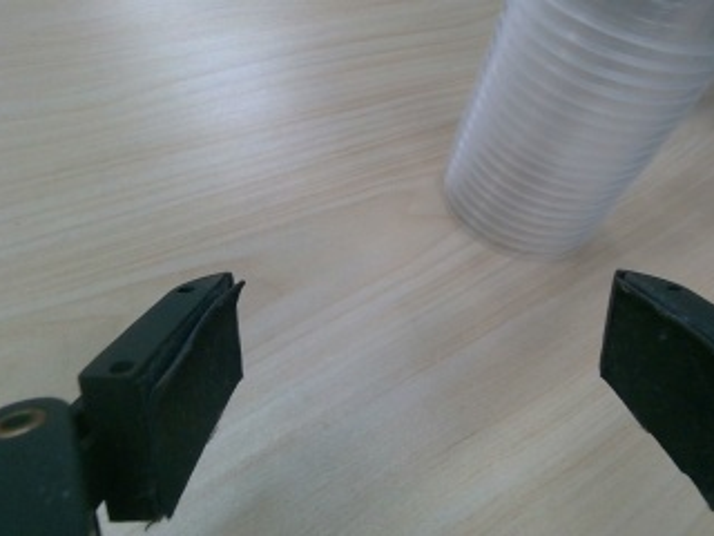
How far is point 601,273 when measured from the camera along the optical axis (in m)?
0.198

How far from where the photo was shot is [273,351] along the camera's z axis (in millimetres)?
159

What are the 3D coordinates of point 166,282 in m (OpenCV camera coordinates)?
(-0.065, 0.005, 0.169)

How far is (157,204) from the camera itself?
0.616 feet

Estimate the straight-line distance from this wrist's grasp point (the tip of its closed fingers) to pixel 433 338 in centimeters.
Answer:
6.0

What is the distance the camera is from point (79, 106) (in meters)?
0.214

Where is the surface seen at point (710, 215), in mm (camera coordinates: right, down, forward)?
(174, -26, 230)

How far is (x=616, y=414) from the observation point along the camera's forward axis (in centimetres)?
16.2

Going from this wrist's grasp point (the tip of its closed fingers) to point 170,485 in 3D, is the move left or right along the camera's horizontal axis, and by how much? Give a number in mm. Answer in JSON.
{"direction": "left", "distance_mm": 41}

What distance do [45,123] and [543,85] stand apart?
0.640ft

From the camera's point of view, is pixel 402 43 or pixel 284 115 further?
pixel 402 43

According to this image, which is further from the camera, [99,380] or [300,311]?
[300,311]

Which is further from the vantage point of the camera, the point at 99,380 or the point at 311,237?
the point at 311,237

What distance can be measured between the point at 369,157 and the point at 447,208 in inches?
1.71

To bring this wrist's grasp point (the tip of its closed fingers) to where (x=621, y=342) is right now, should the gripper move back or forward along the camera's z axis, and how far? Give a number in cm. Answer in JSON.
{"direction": "back", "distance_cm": 2.2}

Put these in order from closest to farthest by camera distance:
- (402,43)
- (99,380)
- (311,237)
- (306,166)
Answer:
(99,380) → (311,237) → (306,166) → (402,43)

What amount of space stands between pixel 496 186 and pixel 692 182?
0.460ft

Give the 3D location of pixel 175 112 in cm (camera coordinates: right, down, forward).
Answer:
(-8.1, -7.0, 22.0)

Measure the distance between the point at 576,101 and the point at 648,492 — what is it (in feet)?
0.404

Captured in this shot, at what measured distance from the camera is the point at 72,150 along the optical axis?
19.8cm

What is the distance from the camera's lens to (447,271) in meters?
0.188

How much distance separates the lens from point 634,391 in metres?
0.088

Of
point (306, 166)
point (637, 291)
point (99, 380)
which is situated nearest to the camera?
point (99, 380)

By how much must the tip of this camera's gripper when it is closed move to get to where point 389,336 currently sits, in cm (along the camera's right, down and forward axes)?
(-0.3, 1.6, 5.5)

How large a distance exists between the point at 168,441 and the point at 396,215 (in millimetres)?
146

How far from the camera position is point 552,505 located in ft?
0.465

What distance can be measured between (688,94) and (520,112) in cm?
4.8
